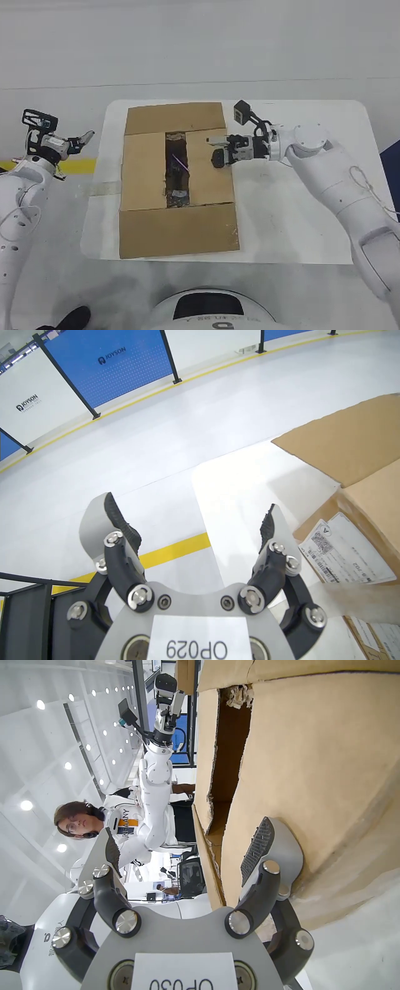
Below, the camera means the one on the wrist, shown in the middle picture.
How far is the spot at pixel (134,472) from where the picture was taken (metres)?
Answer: I'd say 1.409 m.
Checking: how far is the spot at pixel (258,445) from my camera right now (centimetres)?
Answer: Roughly 39.9 cm.
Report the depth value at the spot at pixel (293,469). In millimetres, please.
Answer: Around 342 mm.
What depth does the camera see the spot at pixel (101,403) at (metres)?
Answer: About 2.175 m.
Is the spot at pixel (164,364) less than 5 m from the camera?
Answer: Yes.
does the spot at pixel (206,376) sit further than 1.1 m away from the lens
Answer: Yes.
